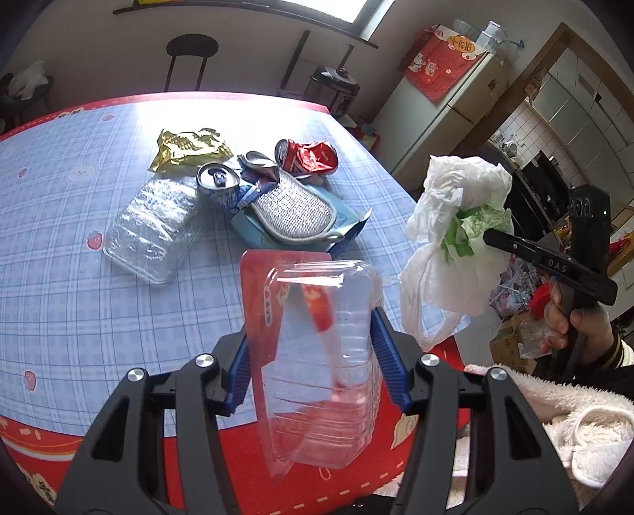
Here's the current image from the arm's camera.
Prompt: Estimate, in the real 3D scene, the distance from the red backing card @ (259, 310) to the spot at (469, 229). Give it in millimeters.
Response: Just about 201 millimeters.

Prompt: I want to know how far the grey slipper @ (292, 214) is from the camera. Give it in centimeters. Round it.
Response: About 29 centimeters from the camera.

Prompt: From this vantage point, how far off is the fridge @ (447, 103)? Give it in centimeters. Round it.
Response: Somewhere near 115 centimeters.

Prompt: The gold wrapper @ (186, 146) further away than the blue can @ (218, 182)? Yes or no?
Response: Yes

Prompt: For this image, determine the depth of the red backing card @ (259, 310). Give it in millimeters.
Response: Depth: 97 millimeters.

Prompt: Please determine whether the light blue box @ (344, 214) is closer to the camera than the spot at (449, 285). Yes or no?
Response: No

